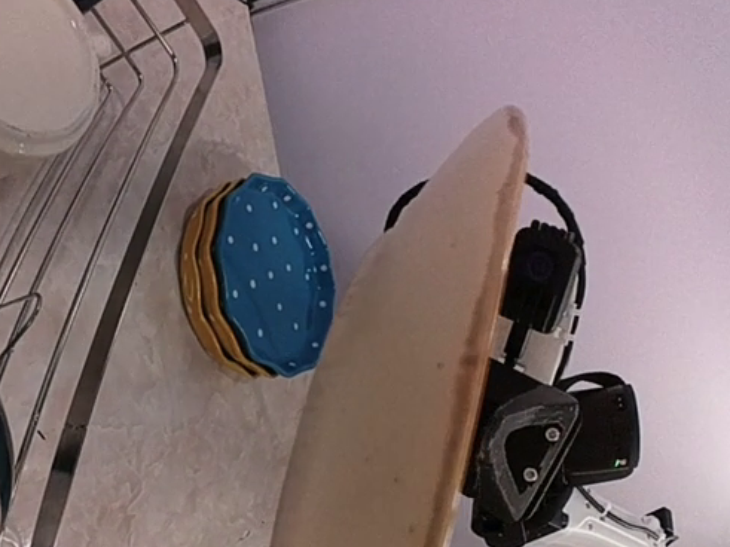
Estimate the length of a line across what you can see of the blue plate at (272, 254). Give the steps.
Actual size ≈ 19.1 cm
Edge pixels: (259, 173), (291, 375)
Size in the image = √((291 - 259)² + (375 - 173)²) = 205 px
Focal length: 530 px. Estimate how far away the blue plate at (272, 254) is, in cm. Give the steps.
Depth = focal length · actual size / size in the image = 530 · 19.1 / 205 = 49.4 cm
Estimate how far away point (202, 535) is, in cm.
44.6
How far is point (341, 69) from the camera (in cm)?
65.4
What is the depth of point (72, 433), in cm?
32.6
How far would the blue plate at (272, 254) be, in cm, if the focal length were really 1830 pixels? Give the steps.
Depth = focal length · actual size / size in the image = 1830 · 19.1 / 205 = 170.5 cm
